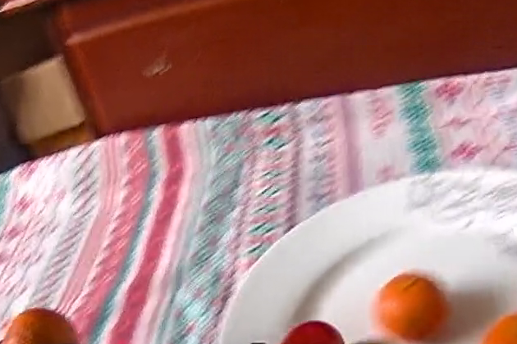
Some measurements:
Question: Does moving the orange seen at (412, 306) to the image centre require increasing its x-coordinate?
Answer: No

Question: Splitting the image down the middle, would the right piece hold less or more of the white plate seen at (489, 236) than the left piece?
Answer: More

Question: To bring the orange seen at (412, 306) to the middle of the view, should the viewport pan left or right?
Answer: Right

